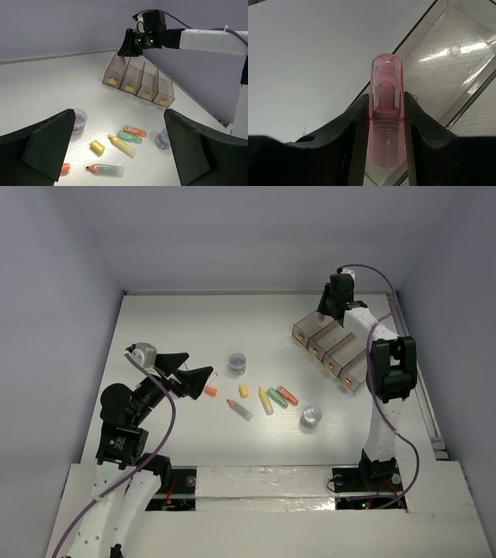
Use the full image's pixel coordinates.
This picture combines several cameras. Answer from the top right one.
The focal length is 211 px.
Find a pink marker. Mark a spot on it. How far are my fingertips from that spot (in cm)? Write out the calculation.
Where the fingertips would meet: at (387, 98), depth ≈ 14.9 cm
Pink marker: at (386, 118), depth ≈ 14.5 cm
Ahead = object depth − fingertip depth = 14.5 − 14.9 = -0.4 cm
Right of the fingertips ≈ 0.0 cm
Down from the fingertips ≈ 1.3 cm
Distance = √(ahead² + right² + down²) = √((-0.4)² + 0.0² + 1.3²) = 1.4 cm
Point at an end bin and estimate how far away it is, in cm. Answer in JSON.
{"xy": [473, 55], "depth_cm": 23.4}
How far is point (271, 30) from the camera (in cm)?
29.4
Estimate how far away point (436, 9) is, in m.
0.24
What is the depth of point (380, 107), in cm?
14.5
